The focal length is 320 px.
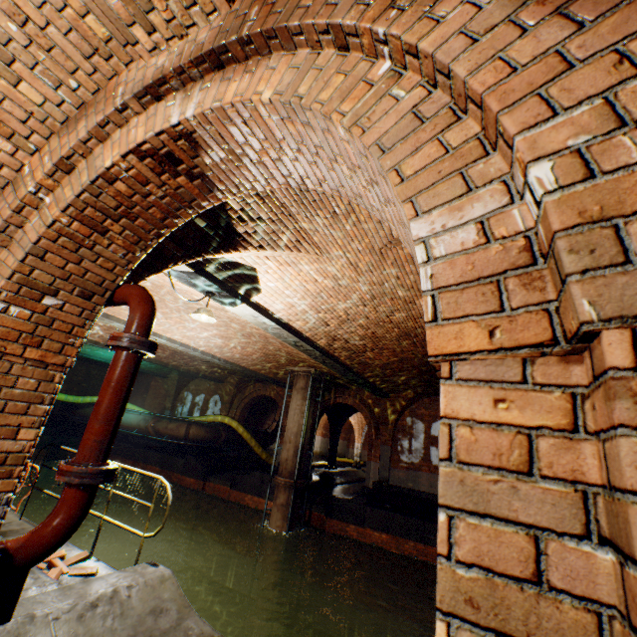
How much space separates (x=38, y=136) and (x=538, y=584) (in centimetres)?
387

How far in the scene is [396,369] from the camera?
10812mm

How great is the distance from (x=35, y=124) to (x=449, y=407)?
3.56 m

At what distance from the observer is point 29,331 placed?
256cm

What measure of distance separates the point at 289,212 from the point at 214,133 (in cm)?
186

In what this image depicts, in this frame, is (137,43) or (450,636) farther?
(137,43)

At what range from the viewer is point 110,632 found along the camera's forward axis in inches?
127

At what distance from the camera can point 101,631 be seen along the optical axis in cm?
318

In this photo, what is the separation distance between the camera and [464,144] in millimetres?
979

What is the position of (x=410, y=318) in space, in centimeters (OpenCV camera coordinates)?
(189, -1, 655)

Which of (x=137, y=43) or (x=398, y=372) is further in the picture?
(x=398, y=372)

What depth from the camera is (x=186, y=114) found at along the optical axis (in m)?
2.04

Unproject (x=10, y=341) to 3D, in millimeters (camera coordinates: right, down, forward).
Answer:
(-2382, 181, 2463)

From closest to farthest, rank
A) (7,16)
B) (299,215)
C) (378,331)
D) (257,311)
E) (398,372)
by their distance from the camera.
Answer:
(7,16)
(299,215)
(257,311)
(378,331)
(398,372)

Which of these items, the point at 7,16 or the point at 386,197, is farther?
the point at 7,16

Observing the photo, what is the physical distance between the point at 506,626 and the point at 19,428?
335 cm

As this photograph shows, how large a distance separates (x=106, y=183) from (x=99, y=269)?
778mm

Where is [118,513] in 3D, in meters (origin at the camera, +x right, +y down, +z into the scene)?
(-10.99, 10.72, 17.55)

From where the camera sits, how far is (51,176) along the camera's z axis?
97.5 inches

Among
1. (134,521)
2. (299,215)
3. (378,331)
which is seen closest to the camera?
(299,215)

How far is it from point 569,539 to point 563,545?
0.02 m

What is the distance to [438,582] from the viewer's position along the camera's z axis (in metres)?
0.66

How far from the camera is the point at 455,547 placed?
2.18 feet
